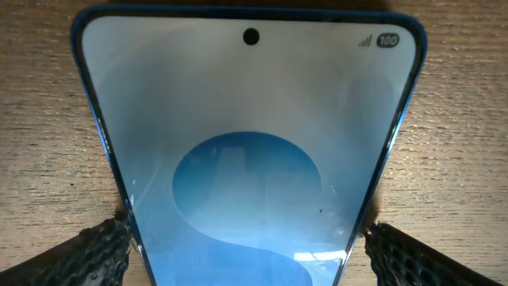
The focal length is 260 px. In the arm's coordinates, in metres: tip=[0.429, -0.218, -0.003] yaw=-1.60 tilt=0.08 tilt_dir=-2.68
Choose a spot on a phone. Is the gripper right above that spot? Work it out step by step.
Phone: pixel (249, 98)
Where the gripper would land: (251, 234)
Offset right in the picture ≈ -0.001 m
Offset up in the picture ≈ 0.056 m
Picture right, in the arm's axes = (cos(yaw), sin(yaw)) = (cos(-1.60), sin(-1.60)) = (-0.029, -1.000)
Picture up, in the arm's axes = (-sin(yaw), cos(yaw)) = (1.000, -0.029)
Move = offset right × picture right + offset up × picture up = -0.001 × (-0.029, -1.000) + 0.056 × (1.000, -0.029) = (0.056, -0.001) m
Goal = tip + move = (0.429, -0.218) + (0.056, -0.001) = (0.485, -0.219) m
Length of the move = √(0.056² + (-0.001)²) = 0.056 m
Lined up (within 0.02 m)? 0.056 ≥ 0.02, so no
